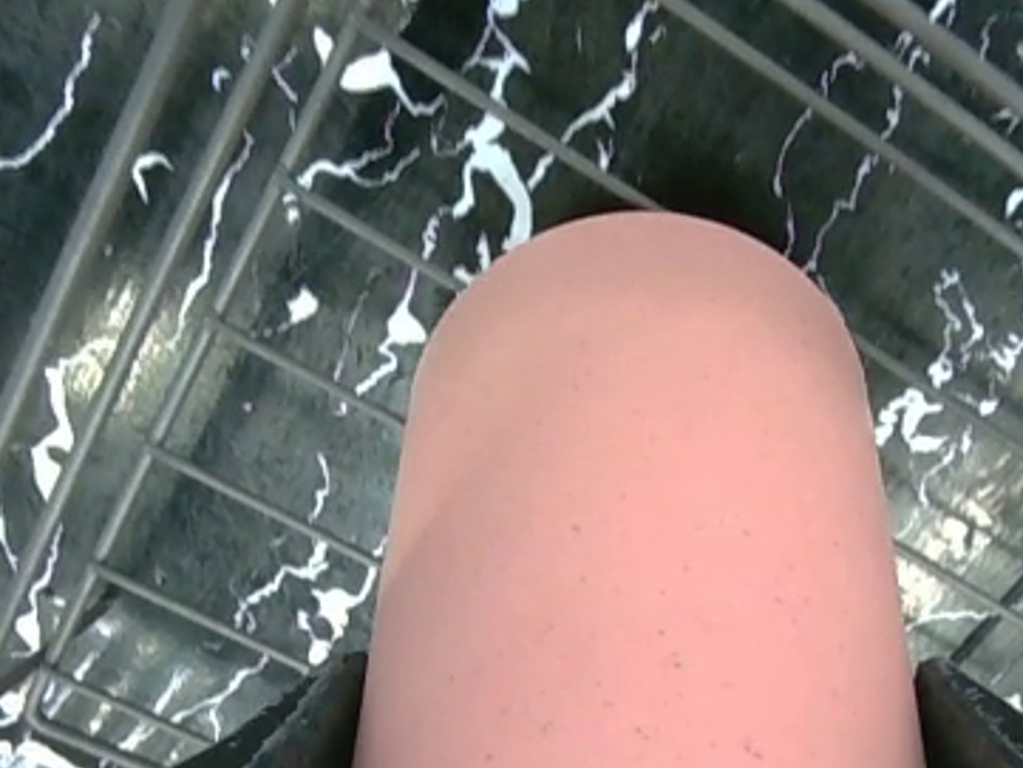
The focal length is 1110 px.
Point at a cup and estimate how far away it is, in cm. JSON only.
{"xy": [644, 687], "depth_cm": 10.1}
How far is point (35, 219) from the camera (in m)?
0.216
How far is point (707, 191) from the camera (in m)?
0.216
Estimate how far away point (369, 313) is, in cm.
22.6
